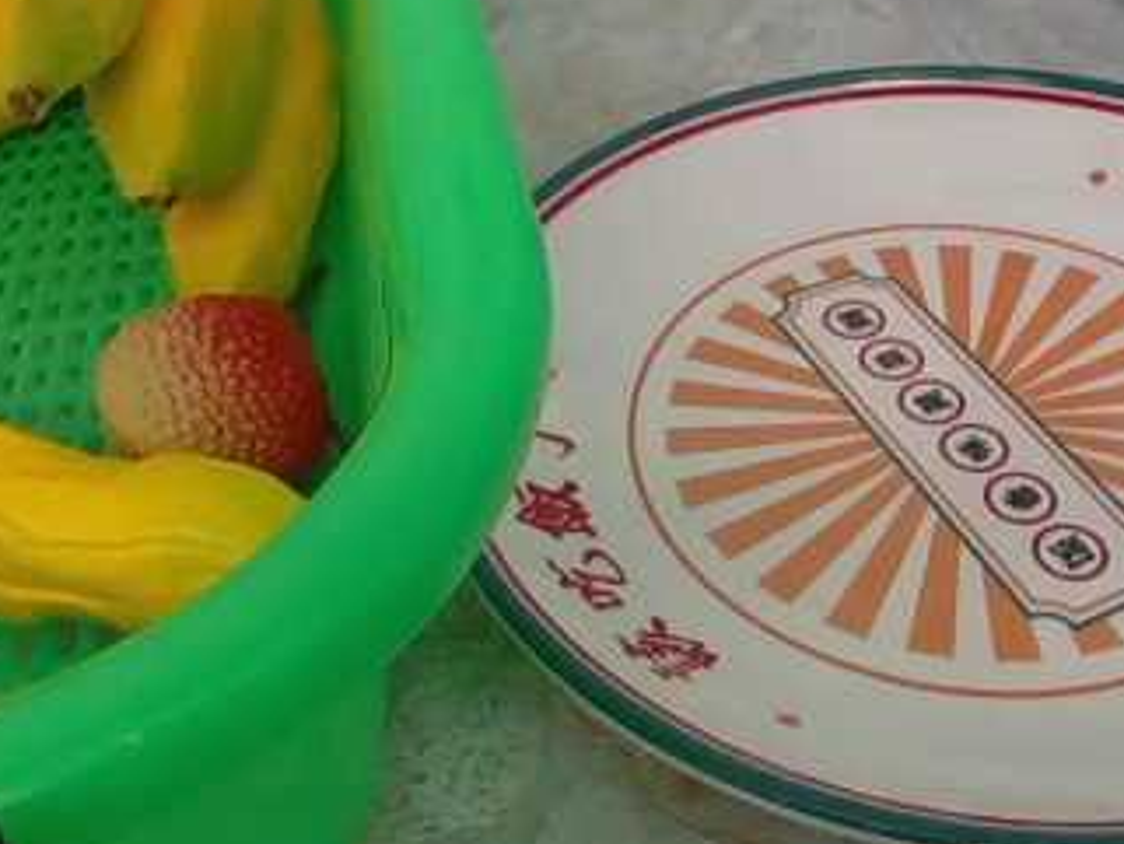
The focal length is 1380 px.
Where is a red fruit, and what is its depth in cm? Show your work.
Location: (215, 376)
Edges: (103, 359), (327, 399)
Apparent size = √((327 − 103)² + (399 − 359)²) = 228 px
True size ≈ 3.7 cm
Depth = focal length × true size / apparent size = 1380 × 3.7 / 228 = 22.4 cm
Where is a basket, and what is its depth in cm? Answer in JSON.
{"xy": [176, 775], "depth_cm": 10.6}
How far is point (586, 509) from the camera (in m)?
0.234
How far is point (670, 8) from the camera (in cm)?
39.9
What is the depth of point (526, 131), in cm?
35.0
